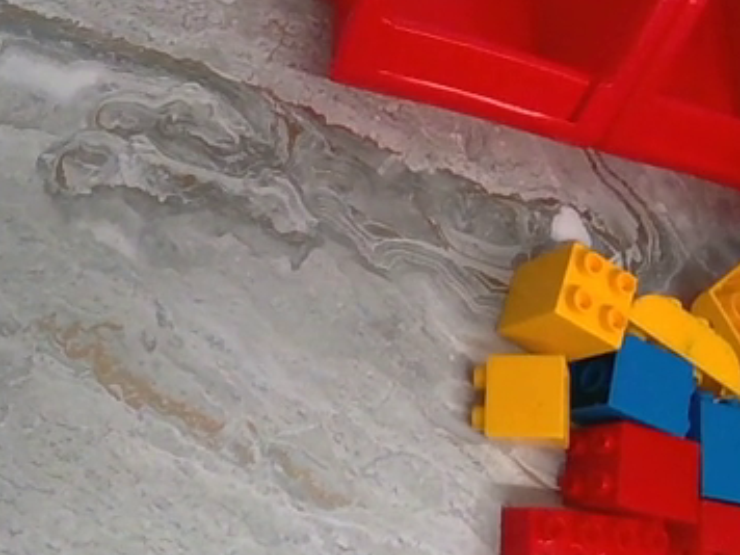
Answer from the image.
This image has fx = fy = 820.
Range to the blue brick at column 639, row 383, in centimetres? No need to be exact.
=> 32 cm
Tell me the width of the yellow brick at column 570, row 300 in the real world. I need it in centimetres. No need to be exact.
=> 5 cm
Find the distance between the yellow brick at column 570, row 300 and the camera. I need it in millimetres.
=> 301 mm
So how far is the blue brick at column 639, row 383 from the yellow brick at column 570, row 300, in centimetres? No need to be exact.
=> 5 cm
